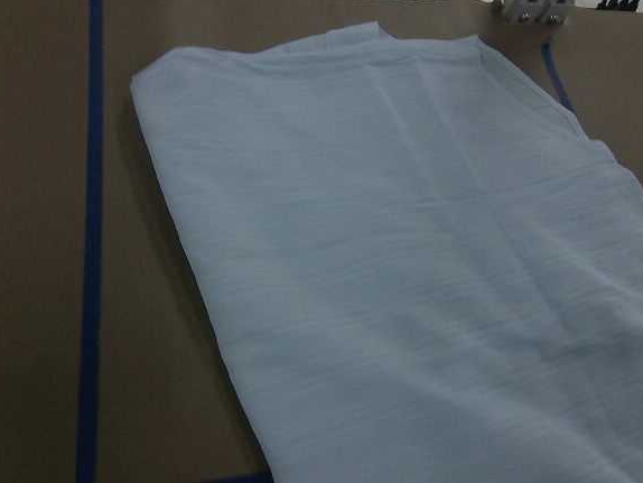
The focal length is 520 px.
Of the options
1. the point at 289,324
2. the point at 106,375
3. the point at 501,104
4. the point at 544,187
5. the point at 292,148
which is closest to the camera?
the point at 106,375

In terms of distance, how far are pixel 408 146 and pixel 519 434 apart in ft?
0.729

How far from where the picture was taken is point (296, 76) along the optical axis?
42.3 cm

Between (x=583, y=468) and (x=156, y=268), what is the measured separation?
291 millimetres

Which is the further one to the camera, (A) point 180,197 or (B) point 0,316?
(A) point 180,197

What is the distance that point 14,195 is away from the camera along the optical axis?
0.333m

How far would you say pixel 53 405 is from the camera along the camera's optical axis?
0.282 meters

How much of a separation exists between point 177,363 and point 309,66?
25.9cm

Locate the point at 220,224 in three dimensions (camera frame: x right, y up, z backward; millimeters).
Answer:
(-68, 11, -350)

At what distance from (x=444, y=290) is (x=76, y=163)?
263 mm

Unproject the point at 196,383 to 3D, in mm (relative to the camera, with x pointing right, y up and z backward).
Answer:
(-72, -83, -301)

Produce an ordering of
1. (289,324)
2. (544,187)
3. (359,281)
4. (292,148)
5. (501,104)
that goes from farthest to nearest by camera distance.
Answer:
(501,104)
(544,187)
(292,148)
(359,281)
(289,324)

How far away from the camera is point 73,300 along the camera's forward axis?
12.19 inches

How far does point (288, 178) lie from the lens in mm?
377

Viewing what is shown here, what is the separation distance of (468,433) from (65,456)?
0.227 metres

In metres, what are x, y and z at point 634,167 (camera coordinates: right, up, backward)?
(0.272, 0.064, -0.450)

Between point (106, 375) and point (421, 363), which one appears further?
point (421, 363)

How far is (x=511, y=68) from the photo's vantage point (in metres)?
0.475

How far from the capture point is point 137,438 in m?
0.283

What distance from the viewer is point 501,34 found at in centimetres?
49.2

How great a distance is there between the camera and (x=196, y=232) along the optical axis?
34.4 cm

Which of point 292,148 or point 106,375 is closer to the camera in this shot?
point 106,375

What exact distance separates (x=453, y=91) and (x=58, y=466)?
393 millimetres
